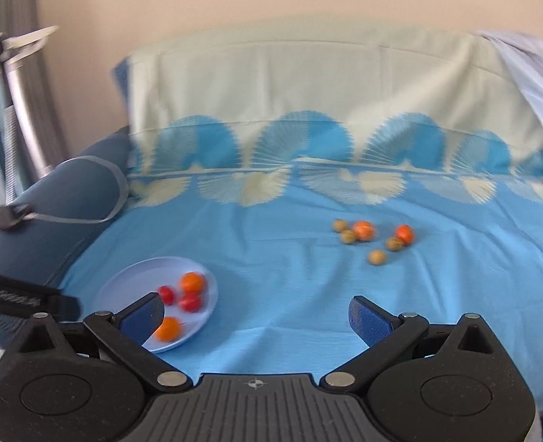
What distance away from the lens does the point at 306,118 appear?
711 mm

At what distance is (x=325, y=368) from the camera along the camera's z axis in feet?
1.015

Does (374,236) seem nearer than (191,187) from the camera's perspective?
Yes

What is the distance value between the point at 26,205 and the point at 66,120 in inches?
30.43

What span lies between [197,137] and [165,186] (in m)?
0.162

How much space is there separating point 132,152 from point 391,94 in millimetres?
739

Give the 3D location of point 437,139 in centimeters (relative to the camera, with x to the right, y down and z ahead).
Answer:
(45.5, -22.5, 66.2)

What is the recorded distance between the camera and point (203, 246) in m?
0.538

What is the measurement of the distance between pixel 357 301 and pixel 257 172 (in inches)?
25.49

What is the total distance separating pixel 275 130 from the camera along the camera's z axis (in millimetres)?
727

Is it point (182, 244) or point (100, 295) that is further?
point (182, 244)

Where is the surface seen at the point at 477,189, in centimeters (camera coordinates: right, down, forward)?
(55.8, -8.8, 62.3)

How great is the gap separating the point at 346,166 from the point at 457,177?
34.3cm

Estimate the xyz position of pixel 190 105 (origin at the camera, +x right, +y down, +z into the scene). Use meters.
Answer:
(-0.216, -0.315, 0.714)

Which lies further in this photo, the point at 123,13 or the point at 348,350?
the point at 123,13

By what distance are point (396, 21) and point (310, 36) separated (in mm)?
265

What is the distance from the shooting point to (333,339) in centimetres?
34.4

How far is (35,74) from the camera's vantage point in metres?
0.711

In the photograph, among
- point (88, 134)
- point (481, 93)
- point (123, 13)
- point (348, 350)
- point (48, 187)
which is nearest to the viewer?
point (348, 350)

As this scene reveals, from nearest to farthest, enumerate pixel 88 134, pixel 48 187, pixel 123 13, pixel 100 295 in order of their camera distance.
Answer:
pixel 100 295, pixel 48 187, pixel 123 13, pixel 88 134

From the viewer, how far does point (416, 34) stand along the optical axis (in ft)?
1.957

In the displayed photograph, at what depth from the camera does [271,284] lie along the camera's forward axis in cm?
44.4

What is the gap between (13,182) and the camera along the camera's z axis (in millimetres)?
638
